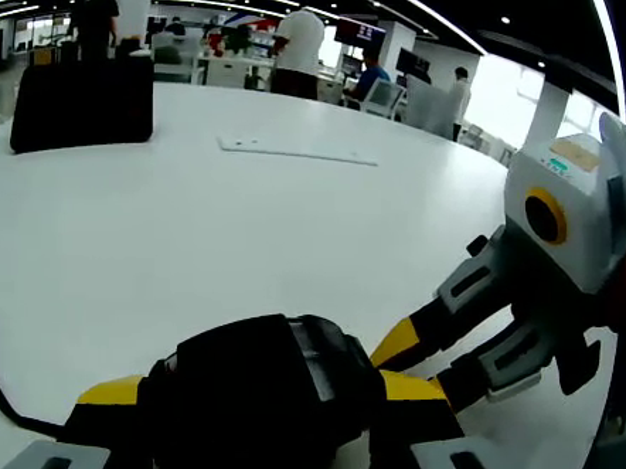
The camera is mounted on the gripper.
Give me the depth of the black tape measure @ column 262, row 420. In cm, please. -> 6.8 cm
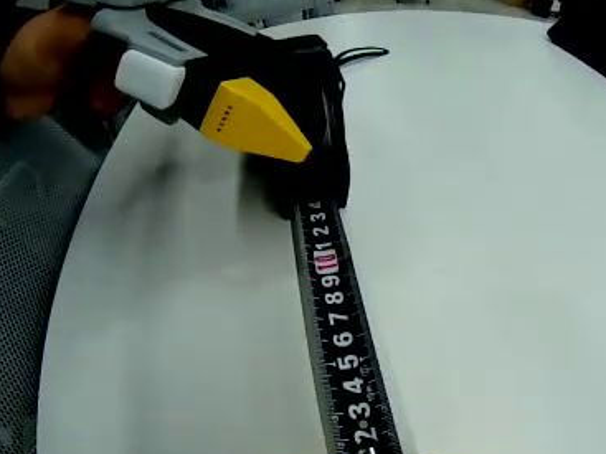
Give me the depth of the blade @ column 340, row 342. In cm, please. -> 12.9 cm
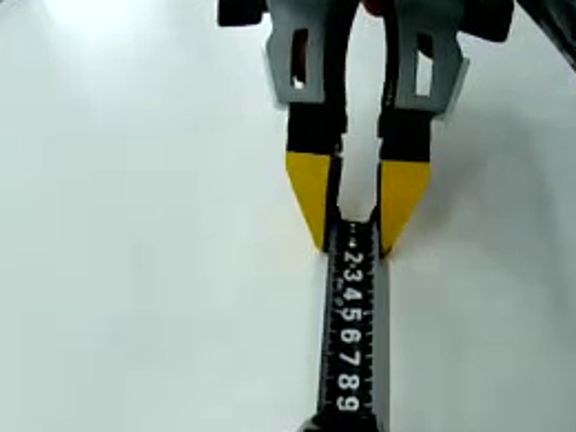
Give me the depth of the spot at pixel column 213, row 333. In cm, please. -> 20.5 cm
